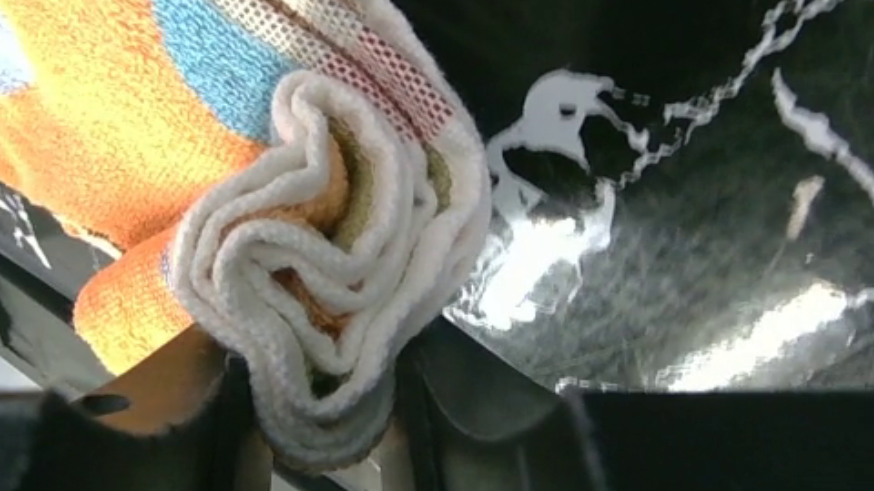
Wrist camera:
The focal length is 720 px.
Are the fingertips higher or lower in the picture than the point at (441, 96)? Lower
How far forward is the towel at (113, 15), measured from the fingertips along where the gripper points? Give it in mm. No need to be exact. 16 millimetres
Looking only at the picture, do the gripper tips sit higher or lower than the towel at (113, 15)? Lower
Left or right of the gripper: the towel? Left
